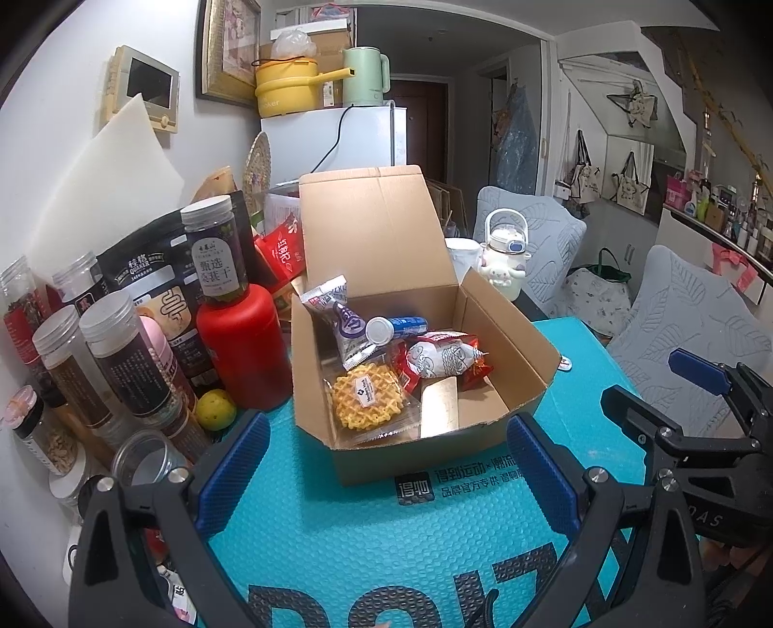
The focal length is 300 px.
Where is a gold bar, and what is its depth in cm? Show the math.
Position in the image: (438, 406)
Edges: (421, 408), (458, 406)
Apparent size = sqrt((458 - 421)^2 + (408 - 406)^2) = 37 px
Physical size: about 4.4 cm
Depth = focal length * physical size / apparent size = 300 * 4.4 / 37 = 35.7 cm
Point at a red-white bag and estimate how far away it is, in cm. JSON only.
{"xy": [442, 360], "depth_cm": 36.1}
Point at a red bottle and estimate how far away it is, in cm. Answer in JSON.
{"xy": [241, 343], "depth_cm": 30.3}
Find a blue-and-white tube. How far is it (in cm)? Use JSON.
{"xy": [396, 329], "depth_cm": 36.8}
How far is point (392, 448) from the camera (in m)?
0.246
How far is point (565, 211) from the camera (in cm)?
64.6
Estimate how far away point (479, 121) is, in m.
2.551
